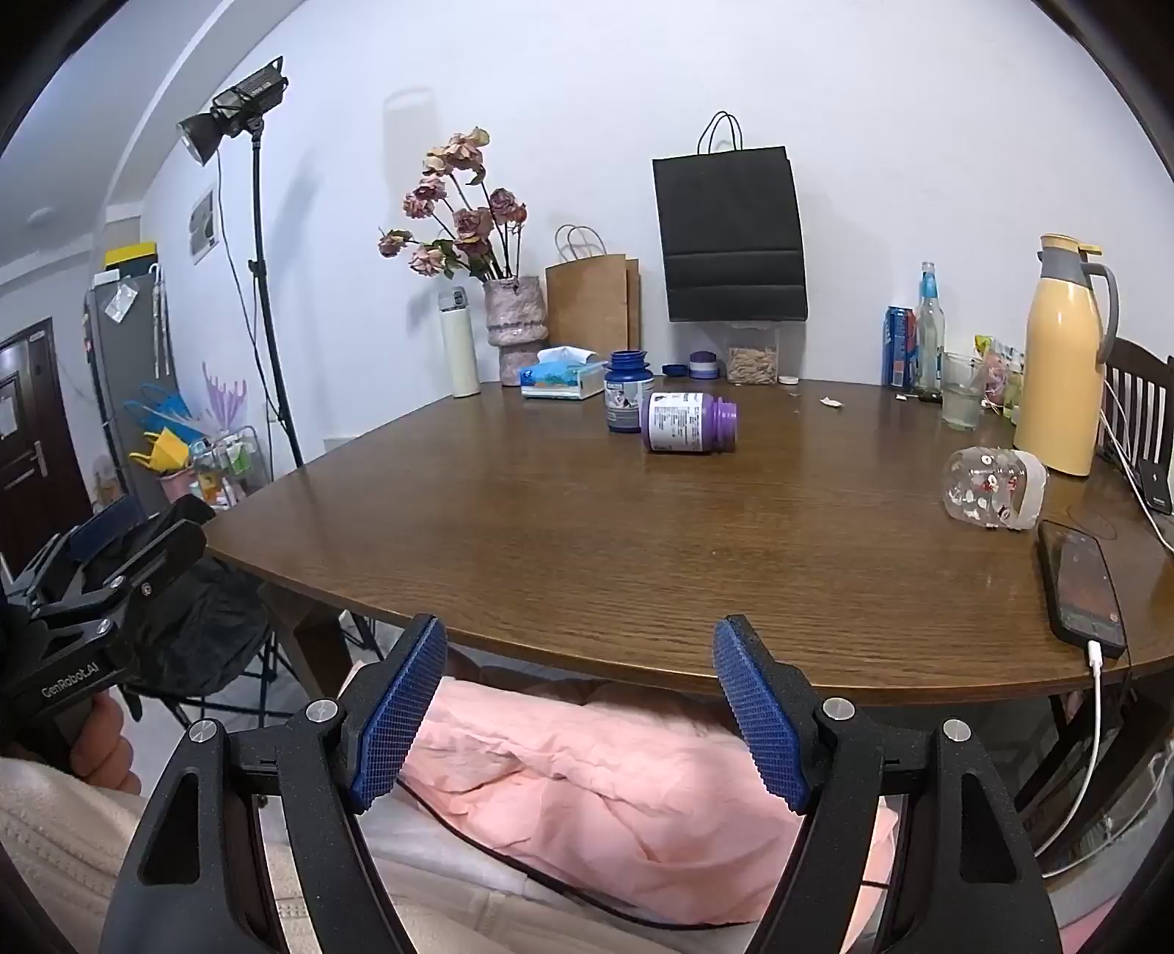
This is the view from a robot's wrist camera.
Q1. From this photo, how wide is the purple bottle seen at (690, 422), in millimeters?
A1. 62

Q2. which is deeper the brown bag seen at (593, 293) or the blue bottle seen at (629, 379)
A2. brown bag

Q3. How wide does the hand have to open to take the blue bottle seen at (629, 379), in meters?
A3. 0.058

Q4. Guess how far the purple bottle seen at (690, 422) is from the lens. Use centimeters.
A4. 44.9

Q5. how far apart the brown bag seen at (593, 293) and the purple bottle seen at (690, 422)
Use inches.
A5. 20.5

